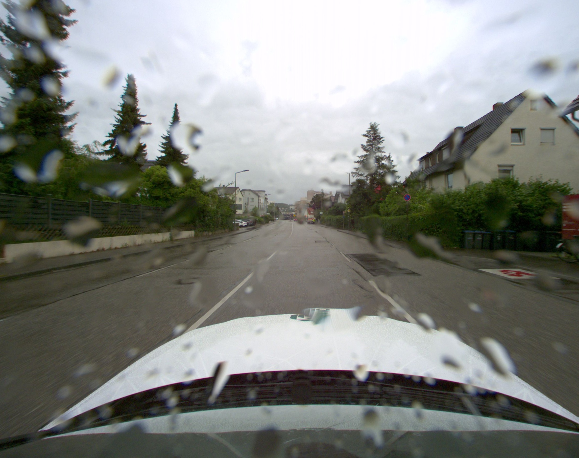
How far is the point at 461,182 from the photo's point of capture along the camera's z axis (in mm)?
17370

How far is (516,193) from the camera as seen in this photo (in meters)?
11.8

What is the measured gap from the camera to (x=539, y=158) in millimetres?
15858

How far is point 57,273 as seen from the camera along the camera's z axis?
8.32 metres

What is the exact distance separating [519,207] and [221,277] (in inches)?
584

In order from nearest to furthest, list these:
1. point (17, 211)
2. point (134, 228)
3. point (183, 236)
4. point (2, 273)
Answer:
point (2, 273)
point (17, 211)
point (134, 228)
point (183, 236)

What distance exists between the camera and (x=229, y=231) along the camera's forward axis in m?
33.7

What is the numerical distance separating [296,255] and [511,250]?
9873mm

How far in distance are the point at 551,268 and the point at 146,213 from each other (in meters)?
20.6

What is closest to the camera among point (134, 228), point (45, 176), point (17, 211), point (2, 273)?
point (2, 273)

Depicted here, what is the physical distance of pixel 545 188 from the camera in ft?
39.4

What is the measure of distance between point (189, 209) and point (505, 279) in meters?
22.3

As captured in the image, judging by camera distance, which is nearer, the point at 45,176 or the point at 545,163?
the point at 45,176

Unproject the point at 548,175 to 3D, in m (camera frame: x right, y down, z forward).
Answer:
(18.28, -3.71, 15.81)

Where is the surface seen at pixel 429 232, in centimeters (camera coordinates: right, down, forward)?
(783, 18, 1313)

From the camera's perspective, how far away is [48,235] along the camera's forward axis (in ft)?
34.3

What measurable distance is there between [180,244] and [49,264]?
26.7 feet

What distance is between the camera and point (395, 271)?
23.3 feet

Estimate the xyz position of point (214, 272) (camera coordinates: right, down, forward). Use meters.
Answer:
(-2.28, 1.32, 7.78)

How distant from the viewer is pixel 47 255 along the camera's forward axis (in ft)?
34.0

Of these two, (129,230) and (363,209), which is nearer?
(129,230)

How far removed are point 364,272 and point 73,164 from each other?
20.3 m
